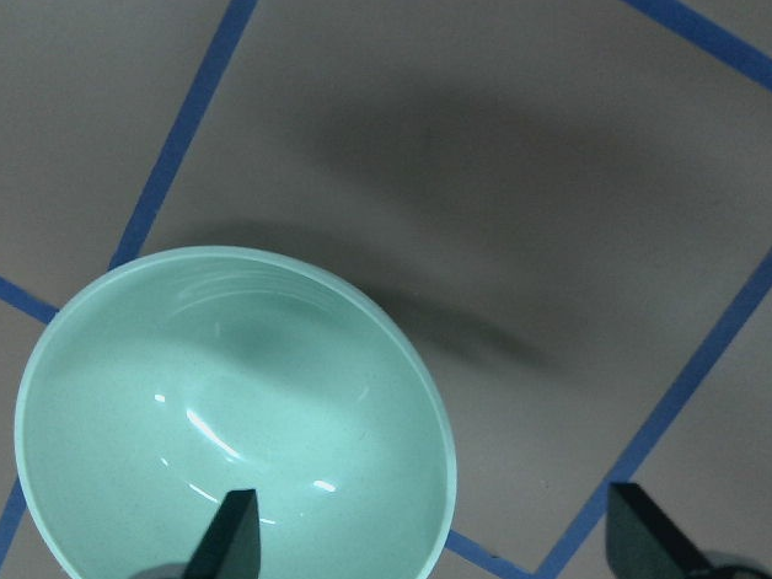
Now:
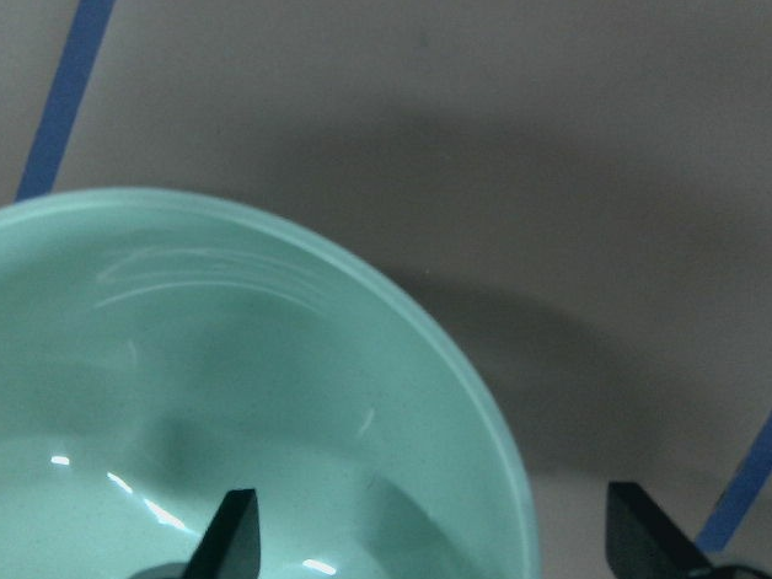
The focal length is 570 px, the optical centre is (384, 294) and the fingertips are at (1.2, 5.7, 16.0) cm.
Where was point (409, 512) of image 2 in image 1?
[387, 457]
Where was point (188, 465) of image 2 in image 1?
[237, 409]
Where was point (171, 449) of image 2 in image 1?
[226, 398]
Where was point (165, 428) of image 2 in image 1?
[224, 384]
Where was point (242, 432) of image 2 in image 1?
[276, 392]
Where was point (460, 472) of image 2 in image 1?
[415, 439]
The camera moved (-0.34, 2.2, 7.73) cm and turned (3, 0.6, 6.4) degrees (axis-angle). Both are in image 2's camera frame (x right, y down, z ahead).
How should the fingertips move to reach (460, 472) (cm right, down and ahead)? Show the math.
Match in image 1: (415, 439)
Lens distortion: small
Corrected for the turn = (415, 439) rotated by (-3, -0.6, -6.4) degrees = (427, 467)
Parallax in x = 427 − 460 = -33 px
Pixels from centre = 427 − 384 = 43 px
Depth = (focal length × move right − pixels from centre × move ahead) / parallax = (570 × (-0.34) − 43 × 7.73) / (-33) = (-193.8 − 332.39) / (-33) = -526.19 / (-33) = 15.9 cm
Right of the camera = (x − centre x) × depth / focal length = (460 − 384) × 15.9 / 570 = 2.1 cm
Down from the camera = (y − centre y) × depth / focal length = (472 − 294) × 15.9 / 570 = 5.0 cm
Offset = (right, down, depth) − fingertips = (2.1, 5.0, 15.9) − (1.2, 5.7, 16.0) = (0.9, -0.7, -0.1) cm
Between the fingers? yes
